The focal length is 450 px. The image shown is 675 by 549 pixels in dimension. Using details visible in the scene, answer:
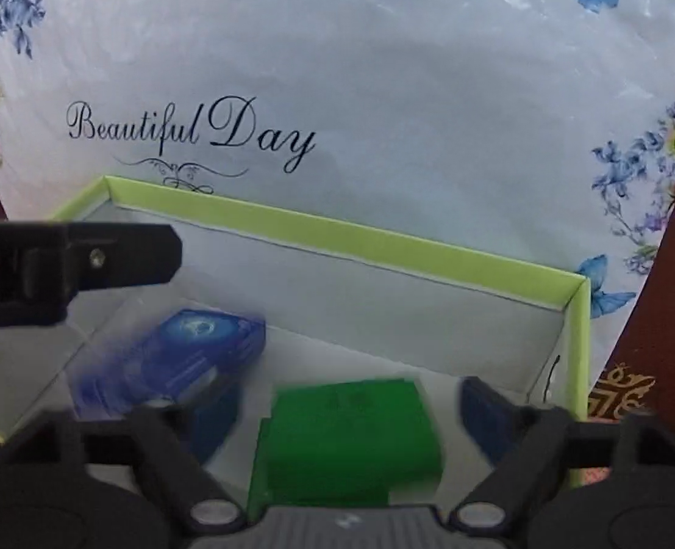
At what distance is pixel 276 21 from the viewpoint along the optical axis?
6.28 inches

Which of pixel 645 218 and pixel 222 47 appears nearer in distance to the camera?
pixel 645 218

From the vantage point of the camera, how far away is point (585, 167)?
0.15 m

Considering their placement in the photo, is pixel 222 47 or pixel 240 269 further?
pixel 240 269

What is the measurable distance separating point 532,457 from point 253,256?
7.33 inches

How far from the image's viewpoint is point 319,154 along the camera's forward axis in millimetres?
190

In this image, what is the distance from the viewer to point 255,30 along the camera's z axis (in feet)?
0.54

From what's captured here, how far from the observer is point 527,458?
0.07 metres

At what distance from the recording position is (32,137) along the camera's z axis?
257 mm

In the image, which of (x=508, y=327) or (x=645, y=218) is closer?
(x=645, y=218)

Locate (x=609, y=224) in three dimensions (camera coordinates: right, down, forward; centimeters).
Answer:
(10.9, -2.0, 15.8)

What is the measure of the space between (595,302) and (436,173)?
92 millimetres

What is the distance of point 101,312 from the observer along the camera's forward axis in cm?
26.9

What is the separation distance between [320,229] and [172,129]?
9.2 centimetres

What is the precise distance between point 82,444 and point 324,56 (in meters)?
0.15

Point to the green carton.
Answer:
(346, 441)

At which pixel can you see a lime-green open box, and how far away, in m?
[346,242], 0.206 m

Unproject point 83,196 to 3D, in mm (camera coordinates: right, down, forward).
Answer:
(-153, -47, 240)

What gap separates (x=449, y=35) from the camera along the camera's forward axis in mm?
141

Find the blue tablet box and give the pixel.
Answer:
[175, 359]
